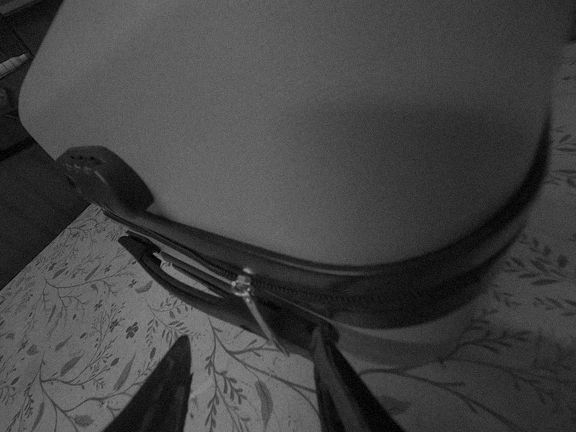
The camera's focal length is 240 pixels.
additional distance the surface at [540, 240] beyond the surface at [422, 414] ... 3.7 cm.
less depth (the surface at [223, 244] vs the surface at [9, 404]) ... The surface at [223, 244].
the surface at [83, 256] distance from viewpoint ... 38.5 cm.
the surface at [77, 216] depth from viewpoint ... 51.8 cm.
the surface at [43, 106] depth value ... 9.0 cm.
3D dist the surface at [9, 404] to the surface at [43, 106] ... 35.3 cm.
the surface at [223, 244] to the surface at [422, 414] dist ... 14.0 cm.
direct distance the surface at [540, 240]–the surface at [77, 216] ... 74.7 cm.
